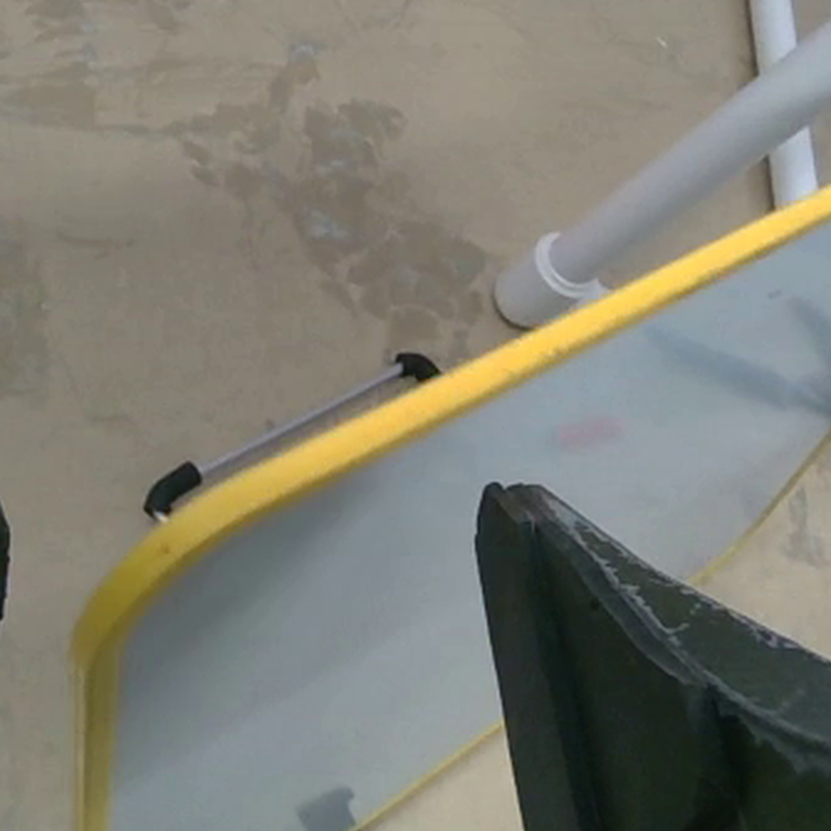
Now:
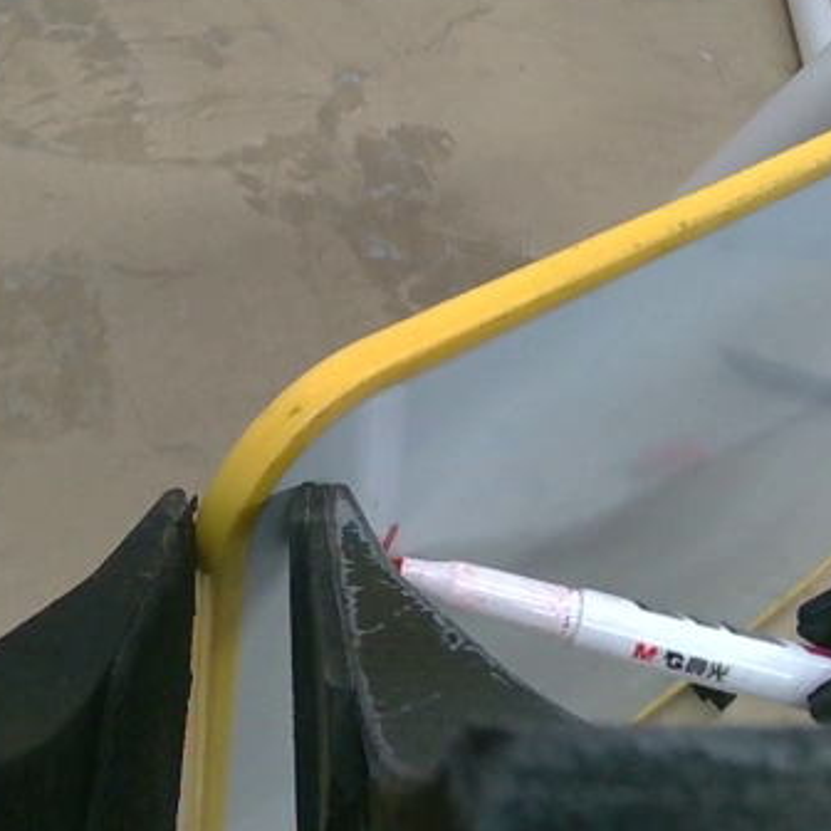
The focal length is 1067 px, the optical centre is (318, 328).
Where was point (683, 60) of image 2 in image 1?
[639, 46]
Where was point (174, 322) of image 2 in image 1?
[113, 293]
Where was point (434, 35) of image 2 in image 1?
[393, 9]
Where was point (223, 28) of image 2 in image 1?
out of view
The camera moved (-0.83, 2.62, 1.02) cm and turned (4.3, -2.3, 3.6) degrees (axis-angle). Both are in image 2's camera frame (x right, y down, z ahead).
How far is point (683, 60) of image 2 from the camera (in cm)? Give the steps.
Same point in image 1: (639, 46)
Lens distortion: small
Corrected for the turn = (639, 46) rotated by (-4.3, 2.3, -3.6) degrees = (664, 106)
Parallax in y = 106 − 60 = 46 px
Pixels from centre = 106 − 328 = -222 px
Depth = (focal length × move down − pixels from centre × move ahead) ÷ parallax = (1067 × 2.62 − (-222) × 1.02) ÷ 46 = (2795.54 − (-226.44)) ÷ 46 = 3021.98 ÷ 46 = 65.7 cm
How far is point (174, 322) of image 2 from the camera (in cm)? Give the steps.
Same point in image 1: (113, 293)
Lens distortion: small
Corrected for the turn = (113, 293) rotated by (-4.3, 2.3, -3.6) degrees = (158, 385)
Parallax in y = 385 − 322 = 63 px
Pixels from centre = 385 − 328 = 57 px
Depth = (focal length × move down − pixels from centre × move ahead) ÷ parallax = (1067 × 2.62 − 57 × 1.02) ÷ 63 = (2795.54 − 58.14) ÷ 63 = 2737.4 ÷ 63 = 43.5 cm
